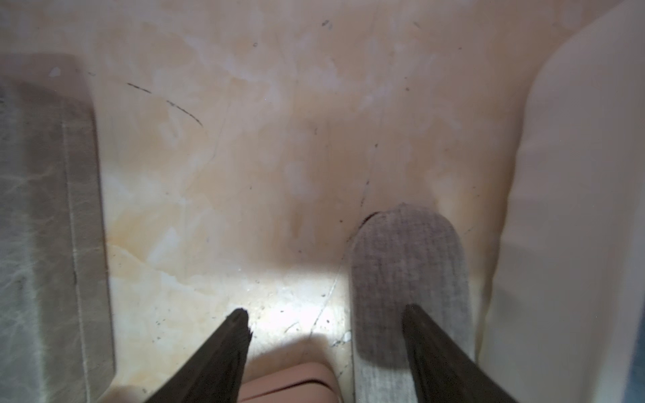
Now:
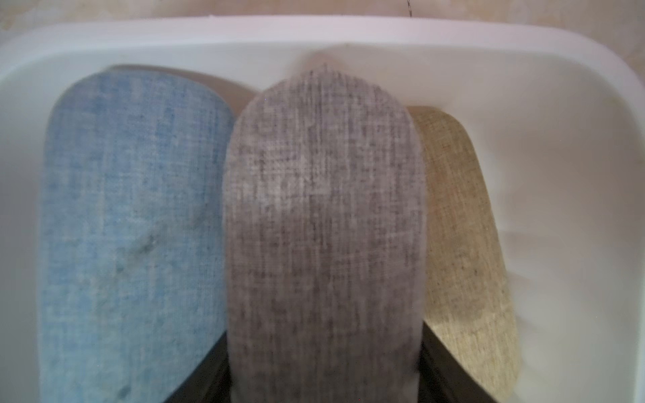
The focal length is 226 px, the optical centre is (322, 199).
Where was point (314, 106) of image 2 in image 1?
moved
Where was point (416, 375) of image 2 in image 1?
on the gripper
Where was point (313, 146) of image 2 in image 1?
moved
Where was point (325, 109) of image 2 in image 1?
moved
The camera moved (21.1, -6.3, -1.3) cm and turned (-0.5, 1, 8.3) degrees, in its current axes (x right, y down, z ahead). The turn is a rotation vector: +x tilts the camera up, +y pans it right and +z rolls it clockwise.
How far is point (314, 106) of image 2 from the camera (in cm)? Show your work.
Same point in image 1: it moved, so can't triangulate
Depth by eye ~ 6.4 cm
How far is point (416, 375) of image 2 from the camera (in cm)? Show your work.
Same point in image 1: it moves with the camera, so can't triangulate
Depth by eye ~ 6.2 cm
